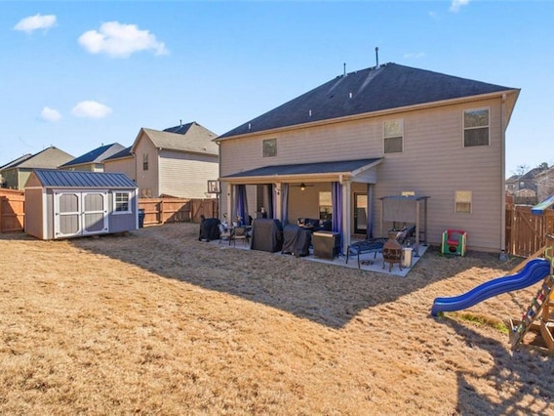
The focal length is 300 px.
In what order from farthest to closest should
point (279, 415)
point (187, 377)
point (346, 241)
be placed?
point (346, 241), point (187, 377), point (279, 415)

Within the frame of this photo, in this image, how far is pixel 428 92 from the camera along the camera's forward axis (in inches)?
423

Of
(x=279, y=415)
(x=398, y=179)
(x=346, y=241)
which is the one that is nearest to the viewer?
(x=279, y=415)

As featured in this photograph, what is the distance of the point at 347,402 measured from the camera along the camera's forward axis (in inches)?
110

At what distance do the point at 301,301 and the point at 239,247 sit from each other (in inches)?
228

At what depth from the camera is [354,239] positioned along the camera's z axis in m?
12.4

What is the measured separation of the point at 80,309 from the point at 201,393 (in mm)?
2963

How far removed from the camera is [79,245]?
1124cm

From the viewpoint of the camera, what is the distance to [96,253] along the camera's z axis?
32.5ft

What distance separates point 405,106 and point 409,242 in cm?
486

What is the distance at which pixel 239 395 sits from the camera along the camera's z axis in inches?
112

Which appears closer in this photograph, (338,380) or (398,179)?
(338,380)

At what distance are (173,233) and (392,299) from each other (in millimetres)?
11537

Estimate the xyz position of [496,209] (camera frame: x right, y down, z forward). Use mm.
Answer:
(7045, 49, 9312)

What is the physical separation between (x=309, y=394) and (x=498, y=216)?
31.0 feet

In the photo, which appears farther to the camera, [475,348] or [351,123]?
[351,123]

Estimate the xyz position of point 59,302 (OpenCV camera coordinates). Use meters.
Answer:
(-3.53, 1.53, 4.93)

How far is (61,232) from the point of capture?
11919mm

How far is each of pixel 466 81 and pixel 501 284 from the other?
875cm

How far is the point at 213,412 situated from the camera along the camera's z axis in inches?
101

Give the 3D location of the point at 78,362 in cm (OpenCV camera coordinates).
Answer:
(-207, 162, 318)

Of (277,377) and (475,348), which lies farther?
(475,348)

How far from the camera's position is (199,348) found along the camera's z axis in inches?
145
